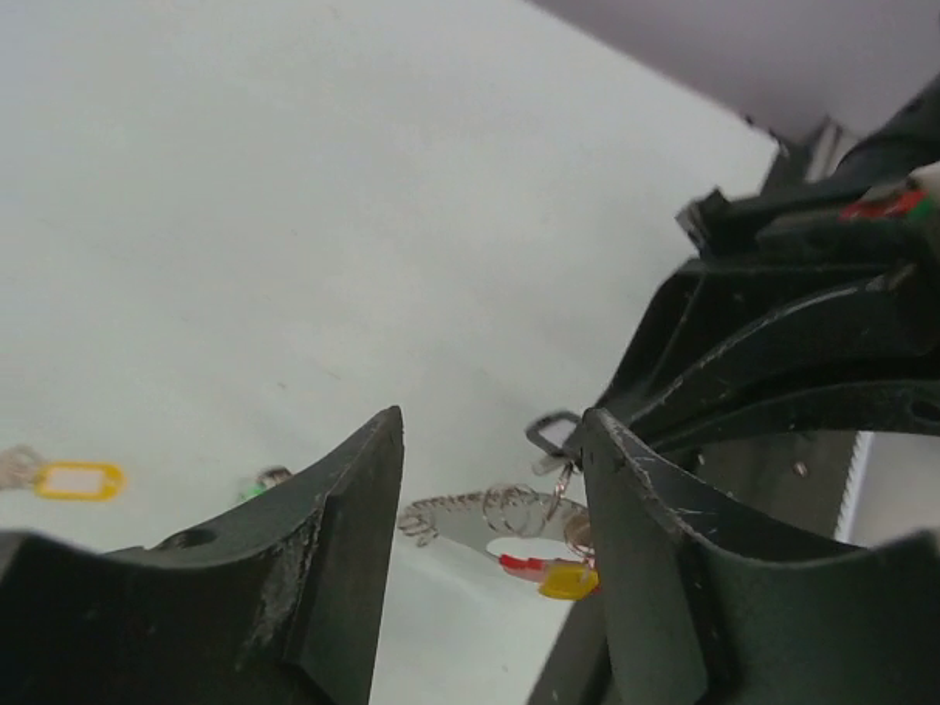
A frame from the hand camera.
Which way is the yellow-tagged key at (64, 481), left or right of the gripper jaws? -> Left, as far as I can tell.
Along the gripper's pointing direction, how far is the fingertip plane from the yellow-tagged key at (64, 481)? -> 9.4 centimetres along the approach axis.
